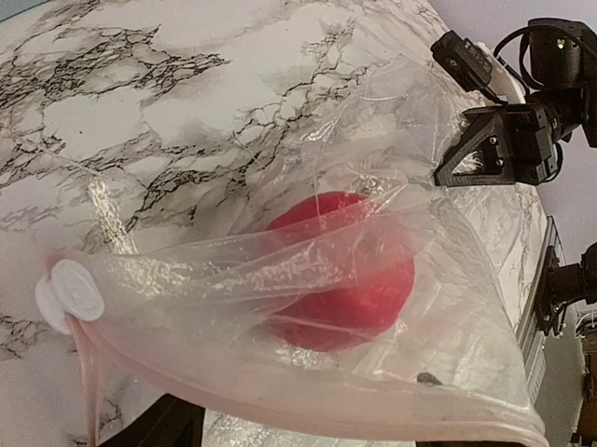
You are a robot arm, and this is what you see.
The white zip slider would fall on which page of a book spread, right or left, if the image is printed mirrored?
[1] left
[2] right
2

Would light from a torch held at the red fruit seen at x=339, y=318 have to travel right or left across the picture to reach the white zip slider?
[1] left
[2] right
1

